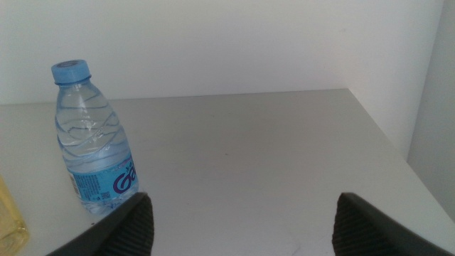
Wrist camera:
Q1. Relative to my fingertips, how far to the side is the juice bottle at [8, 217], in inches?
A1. About 9.0 inches left.

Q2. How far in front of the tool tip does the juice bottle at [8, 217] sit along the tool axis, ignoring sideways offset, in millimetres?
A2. 174 millimetres from the fingertips.

